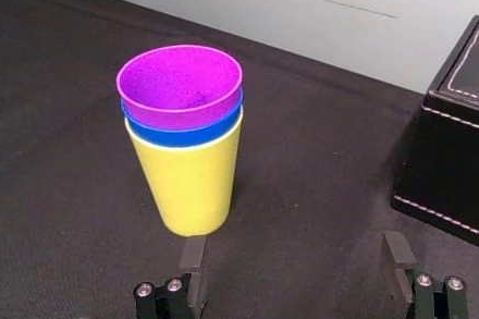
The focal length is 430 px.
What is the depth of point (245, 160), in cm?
32.3
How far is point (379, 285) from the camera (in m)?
0.245
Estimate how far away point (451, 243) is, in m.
0.269
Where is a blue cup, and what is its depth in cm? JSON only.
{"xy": [199, 135], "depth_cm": 20.9}
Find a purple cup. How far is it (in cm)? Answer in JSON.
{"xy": [184, 86], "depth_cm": 25.0}
